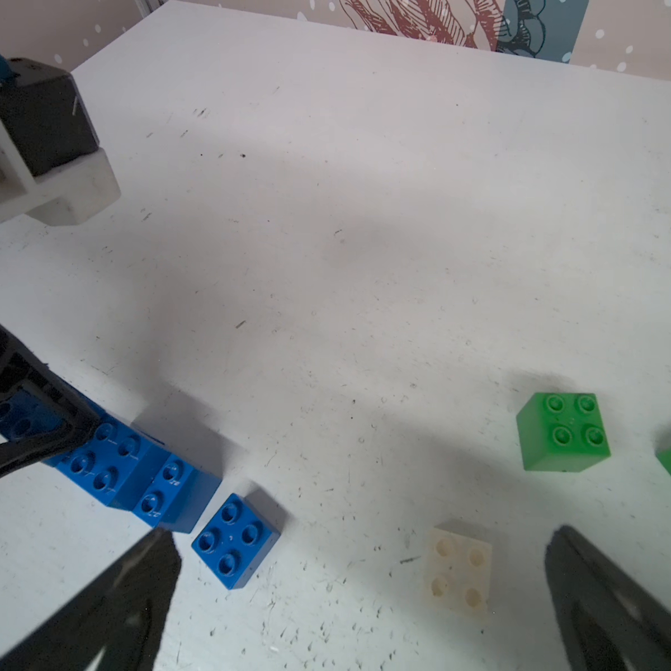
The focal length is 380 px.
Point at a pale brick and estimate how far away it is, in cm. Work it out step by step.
Position in the image: (461, 573)
Edges: (425, 563), (491, 575)
Span in the image = √((491 - 425)² + (575 - 563)²) = 67 px
Actual span ≈ 3.2 cm
Depth = focal length · actual span / span in the image = 380 · 3.2 / 67 = 18.1 cm
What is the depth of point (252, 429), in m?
0.25
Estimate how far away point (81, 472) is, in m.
0.18
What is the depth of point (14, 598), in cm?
21.2
